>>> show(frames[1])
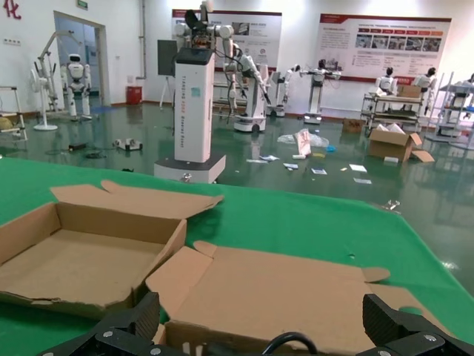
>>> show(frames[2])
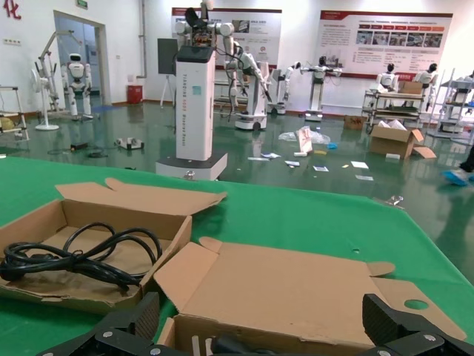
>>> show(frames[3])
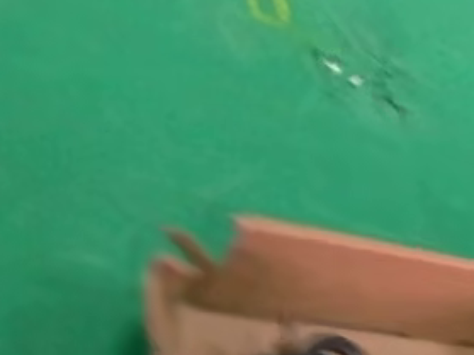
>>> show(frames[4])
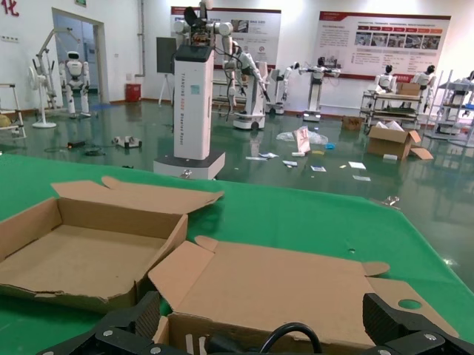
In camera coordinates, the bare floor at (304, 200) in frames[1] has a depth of 0.74 m.
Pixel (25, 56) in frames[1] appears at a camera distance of 4.81 m.
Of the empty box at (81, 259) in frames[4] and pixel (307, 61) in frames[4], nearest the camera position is the empty box at (81, 259) in frames[4].
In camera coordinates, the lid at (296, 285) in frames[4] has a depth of 0.39 m.
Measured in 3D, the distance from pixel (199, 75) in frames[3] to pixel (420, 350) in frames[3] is 0.19 m.
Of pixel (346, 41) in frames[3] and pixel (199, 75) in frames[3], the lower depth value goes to pixel (199, 75) in frames[3].
